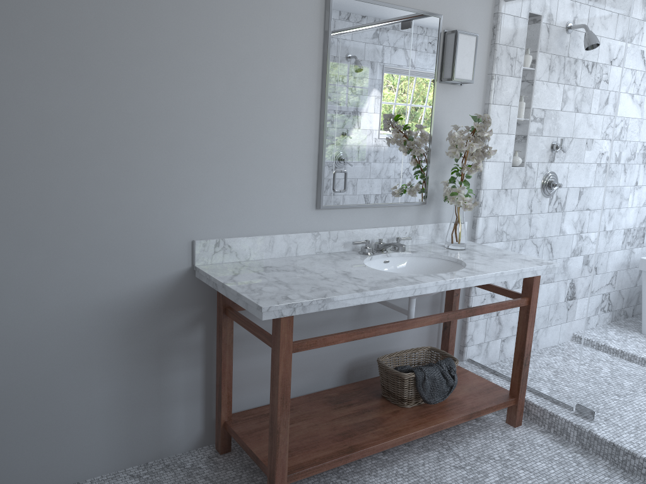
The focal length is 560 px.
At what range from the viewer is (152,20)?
2.12 meters

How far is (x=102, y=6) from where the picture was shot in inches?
79.3

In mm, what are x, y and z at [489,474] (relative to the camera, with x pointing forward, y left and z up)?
(2486, -741, -1036)

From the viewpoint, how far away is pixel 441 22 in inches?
112

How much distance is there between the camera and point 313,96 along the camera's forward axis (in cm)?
256

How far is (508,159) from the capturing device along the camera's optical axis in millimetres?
5918

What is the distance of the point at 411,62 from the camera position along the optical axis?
280 centimetres

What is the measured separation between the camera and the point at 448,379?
267cm

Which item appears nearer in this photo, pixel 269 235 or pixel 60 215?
pixel 60 215

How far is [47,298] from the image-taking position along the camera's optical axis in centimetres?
210

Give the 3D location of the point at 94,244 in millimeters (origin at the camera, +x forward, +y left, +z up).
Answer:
(2155, 881, -9)

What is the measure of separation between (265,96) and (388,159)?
743 millimetres

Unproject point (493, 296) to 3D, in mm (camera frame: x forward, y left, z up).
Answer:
(5658, -1726, -552)

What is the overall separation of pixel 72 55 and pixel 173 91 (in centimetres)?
38

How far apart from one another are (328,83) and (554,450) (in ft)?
6.76

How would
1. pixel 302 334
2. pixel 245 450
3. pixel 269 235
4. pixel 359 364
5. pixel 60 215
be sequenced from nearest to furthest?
pixel 60 215 → pixel 245 450 → pixel 269 235 → pixel 302 334 → pixel 359 364

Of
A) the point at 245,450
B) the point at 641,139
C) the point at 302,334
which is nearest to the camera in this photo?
the point at 245,450

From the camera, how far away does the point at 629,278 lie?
5.63 meters

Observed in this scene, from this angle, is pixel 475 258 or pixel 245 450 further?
pixel 475 258

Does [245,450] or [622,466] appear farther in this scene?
[622,466]

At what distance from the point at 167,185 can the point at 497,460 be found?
193 cm

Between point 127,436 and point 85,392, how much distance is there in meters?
0.28

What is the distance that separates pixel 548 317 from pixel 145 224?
4.45 metres
